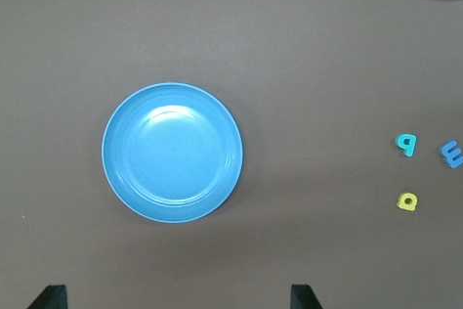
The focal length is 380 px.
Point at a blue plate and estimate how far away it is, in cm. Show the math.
Location: (172, 146)
Edges: (102, 153), (241, 153)
Size in pixels = 241 - 102 = 139 px
True size: about 19.9 cm
Depth = focal length * true size / size in pixels = 380 * 19.9 / 139 = 54.4 cm
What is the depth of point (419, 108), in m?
0.539
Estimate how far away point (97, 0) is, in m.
0.537
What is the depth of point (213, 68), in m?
0.543
